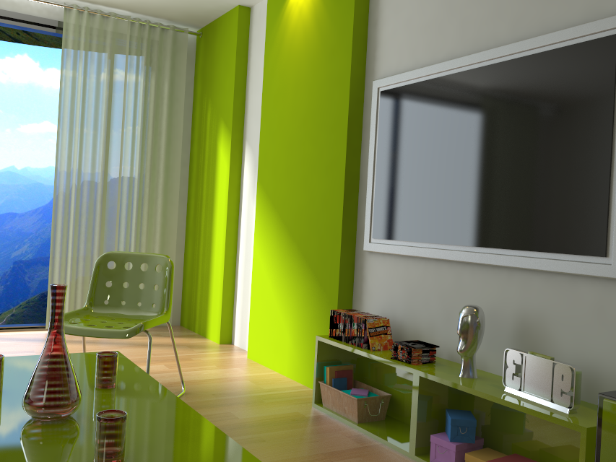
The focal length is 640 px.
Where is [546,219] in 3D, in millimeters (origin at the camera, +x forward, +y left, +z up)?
(2490, -928, 47)

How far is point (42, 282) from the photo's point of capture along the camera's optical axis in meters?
10.8

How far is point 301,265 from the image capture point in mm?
3945

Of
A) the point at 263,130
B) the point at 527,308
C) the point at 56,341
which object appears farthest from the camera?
the point at 263,130

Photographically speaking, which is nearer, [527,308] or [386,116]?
[527,308]

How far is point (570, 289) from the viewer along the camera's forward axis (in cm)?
242

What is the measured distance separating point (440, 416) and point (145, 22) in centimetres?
408

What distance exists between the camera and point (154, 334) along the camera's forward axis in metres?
5.23

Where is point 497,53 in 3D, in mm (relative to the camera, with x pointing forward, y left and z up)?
(2736, -815, 764)

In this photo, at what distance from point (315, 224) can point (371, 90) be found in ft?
2.79

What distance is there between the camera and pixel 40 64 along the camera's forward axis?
10661 mm

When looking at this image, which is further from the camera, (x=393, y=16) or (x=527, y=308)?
(x=393, y=16)

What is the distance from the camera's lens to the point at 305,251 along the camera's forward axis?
12.8 ft

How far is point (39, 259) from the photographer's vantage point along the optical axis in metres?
10.7

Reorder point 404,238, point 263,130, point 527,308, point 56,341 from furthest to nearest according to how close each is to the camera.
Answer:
point 263,130
point 404,238
point 527,308
point 56,341

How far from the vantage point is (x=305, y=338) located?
3872mm

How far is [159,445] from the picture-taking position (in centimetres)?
175

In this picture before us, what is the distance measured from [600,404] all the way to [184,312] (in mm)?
4423

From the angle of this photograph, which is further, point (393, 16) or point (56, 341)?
point (393, 16)

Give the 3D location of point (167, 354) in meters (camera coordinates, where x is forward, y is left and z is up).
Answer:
(4.52, 0.99, -0.87)

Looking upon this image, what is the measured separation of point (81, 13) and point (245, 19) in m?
1.33

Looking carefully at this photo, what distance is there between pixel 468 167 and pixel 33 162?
373 inches

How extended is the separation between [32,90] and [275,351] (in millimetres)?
8401
